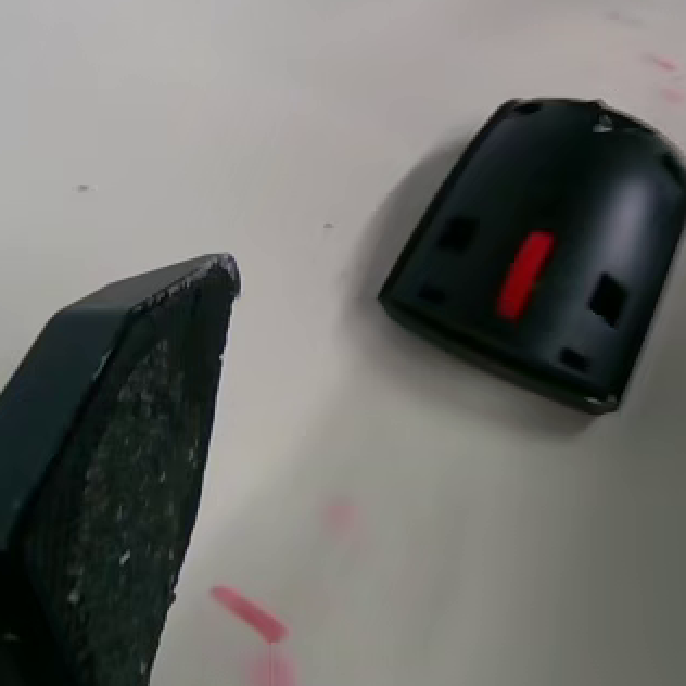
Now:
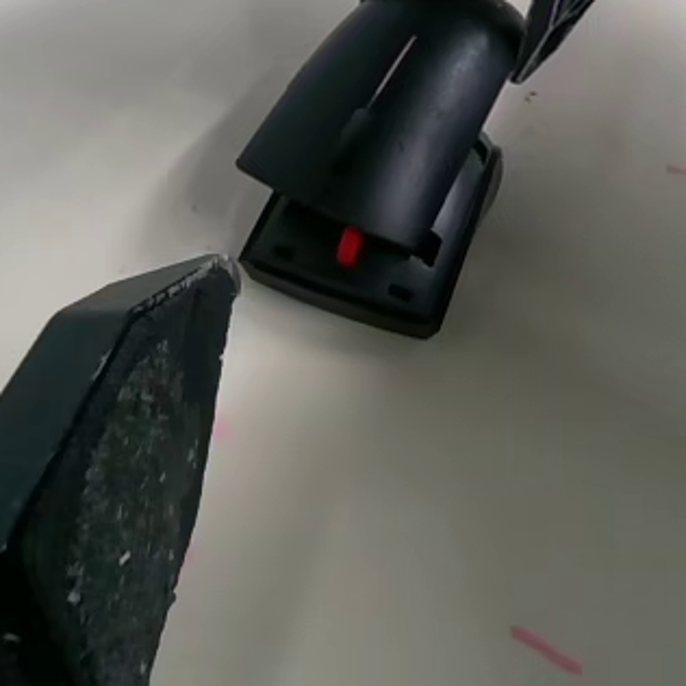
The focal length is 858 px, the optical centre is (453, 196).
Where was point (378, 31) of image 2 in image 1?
moved
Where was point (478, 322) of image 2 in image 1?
[668, 396]
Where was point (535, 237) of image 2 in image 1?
out of view
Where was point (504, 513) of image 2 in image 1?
out of view
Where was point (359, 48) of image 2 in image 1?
moved
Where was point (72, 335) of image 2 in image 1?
on the gripper
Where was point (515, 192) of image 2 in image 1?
out of view
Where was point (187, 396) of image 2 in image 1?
on the gripper
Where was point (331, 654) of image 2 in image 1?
out of view
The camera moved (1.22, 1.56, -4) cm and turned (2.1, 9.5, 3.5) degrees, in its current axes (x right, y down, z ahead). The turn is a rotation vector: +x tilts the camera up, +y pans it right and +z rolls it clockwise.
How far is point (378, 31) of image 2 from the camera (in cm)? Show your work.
Same point in image 1: it moved, so can't triangulate
Depth ~ 24.7 cm
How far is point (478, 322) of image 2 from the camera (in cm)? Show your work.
Same point in image 1: (668, 396)
Lens distortion: small
Corrected for the turn = (668, 396) rotated by (-2.1, -9.5, -3.5) degrees = (535, 414)
Parallax in y = 414 - 322 = 92 px
Pixels from centre = 414 - 196 = 218 px
Depth = (focal length * move down - pixels from centre * move ahead) / parallax = (858 * 1.56 - 218 * (-4)) / 92 = (1338.48 - (-872)) / 92 = 2210.48 / 92 = 24.0 cm
